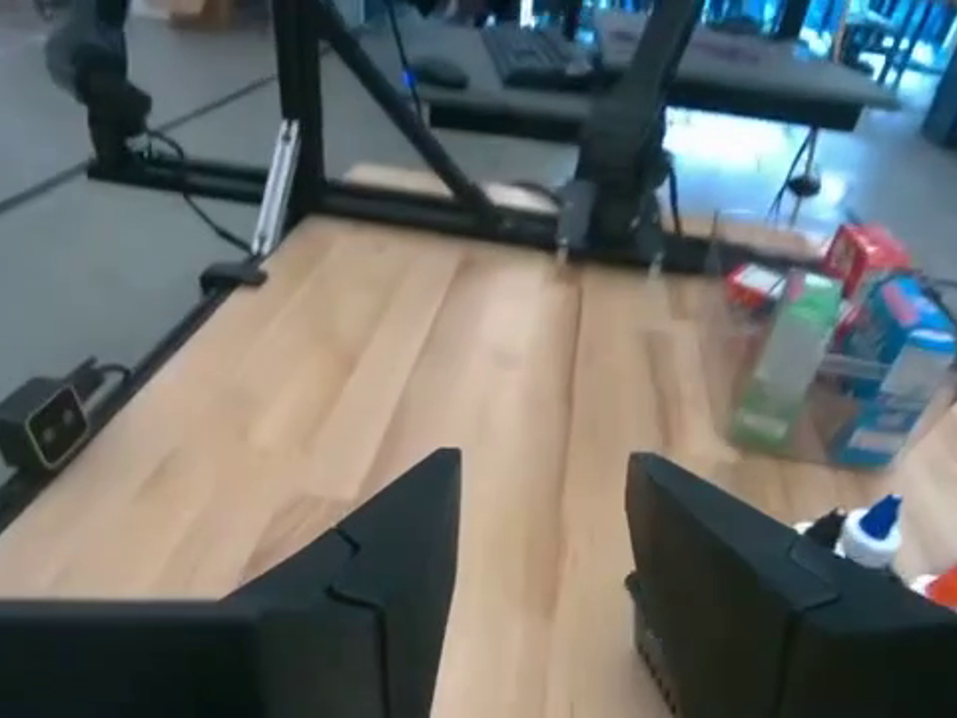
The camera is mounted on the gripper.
For the red cap @ 952,587, what's the left/right correction for the gripper?
[a] 19.4 cm right
[b] 19.4 cm left

[a]

Let me know the depth of the red cap @ 952,587.
[a] 127.3 cm
[b] 60.6 cm
[c] 28.8 cm

[c]

gripper cam: up or down to line up with the red cap @ 952,587?
[a] up
[b] down

[b]

